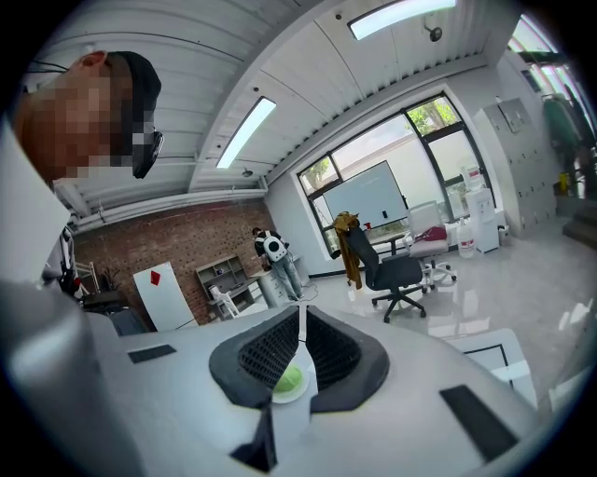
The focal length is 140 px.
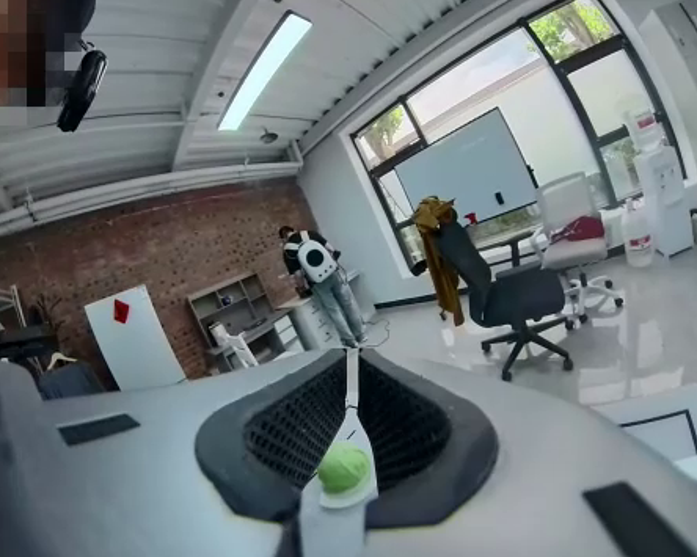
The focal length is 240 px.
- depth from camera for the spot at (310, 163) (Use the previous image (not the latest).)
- 2.91 meters.
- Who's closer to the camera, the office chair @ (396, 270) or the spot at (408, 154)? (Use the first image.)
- The office chair @ (396, 270).
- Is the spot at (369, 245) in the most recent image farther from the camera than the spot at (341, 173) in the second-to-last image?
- Yep.
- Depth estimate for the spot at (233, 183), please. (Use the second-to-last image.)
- 2.98 meters.
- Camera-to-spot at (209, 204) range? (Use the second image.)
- 2.57 meters.
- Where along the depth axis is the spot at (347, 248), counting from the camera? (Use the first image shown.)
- 1.43 meters.
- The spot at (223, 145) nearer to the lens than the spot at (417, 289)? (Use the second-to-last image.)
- Nope.
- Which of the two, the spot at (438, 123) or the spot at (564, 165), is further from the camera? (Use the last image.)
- The spot at (438, 123).
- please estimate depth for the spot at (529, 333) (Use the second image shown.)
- 1.28 meters.
